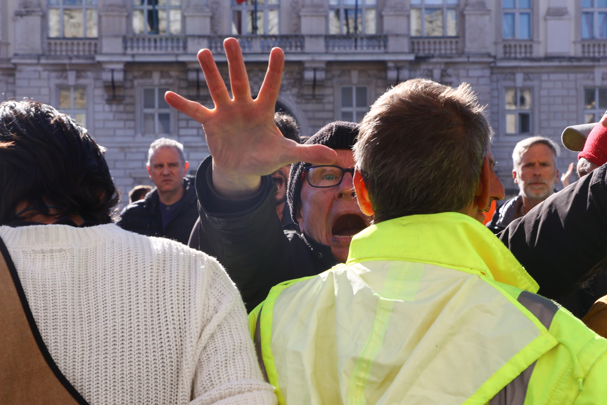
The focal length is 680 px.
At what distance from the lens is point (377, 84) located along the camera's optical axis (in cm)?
1782

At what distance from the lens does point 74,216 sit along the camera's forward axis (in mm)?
1638

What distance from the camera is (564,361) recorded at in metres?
1.25

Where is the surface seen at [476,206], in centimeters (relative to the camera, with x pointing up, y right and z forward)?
(-1, 42, 161)

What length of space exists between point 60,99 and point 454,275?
18.2m

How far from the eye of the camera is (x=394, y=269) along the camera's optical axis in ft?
4.79

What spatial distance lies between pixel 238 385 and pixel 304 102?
54.6 ft

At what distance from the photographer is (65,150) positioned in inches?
65.1

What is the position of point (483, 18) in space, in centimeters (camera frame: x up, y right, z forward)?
(483, 473, 1754)

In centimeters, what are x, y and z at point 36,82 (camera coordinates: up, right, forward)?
(310, -687, 1790)

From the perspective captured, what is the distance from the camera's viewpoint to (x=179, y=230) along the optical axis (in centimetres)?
534

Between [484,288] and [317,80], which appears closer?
[484,288]

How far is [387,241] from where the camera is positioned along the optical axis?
150cm

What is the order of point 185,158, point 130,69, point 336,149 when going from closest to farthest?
point 336,149 < point 185,158 < point 130,69

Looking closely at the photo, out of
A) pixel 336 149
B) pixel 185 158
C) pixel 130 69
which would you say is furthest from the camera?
pixel 130 69

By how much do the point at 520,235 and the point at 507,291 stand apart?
23.1 inches

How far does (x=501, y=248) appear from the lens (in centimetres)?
146

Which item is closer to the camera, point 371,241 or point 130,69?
point 371,241

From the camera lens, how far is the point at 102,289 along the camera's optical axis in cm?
149

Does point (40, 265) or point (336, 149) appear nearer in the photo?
point (40, 265)

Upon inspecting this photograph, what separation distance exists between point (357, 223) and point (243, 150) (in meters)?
1.18

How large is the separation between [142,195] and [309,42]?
10492 millimetres

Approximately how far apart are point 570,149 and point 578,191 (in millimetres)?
645
